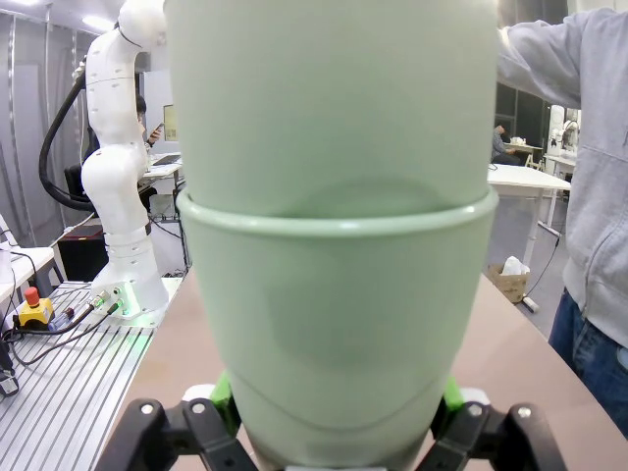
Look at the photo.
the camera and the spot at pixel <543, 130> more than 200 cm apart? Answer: Yep.
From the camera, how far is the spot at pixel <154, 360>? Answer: The range from the camera to the spot at pixel <154, 360> is 44.1 cm.
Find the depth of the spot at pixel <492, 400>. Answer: The camera is separated from the spot at pixel <492, 400> by 36.1 cm.
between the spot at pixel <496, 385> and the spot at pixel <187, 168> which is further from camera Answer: From the camera's viewpoint, the farther of the spot at pixel <496, 385> and the spot at pixel <187, 168> is the spot at pixel <496, 385>.
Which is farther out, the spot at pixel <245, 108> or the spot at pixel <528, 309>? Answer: Checking the spot at pixel <245, 108> against the spot at pixel <528, 309>, the farther from the camera turns out to be the spot at pixel <528, 309>.
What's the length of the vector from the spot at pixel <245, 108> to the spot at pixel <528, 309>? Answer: Measured in 3D, the distance from the spot at pixel <245, 108> to the spot at pixel <528, 309> is 274.5 cm.
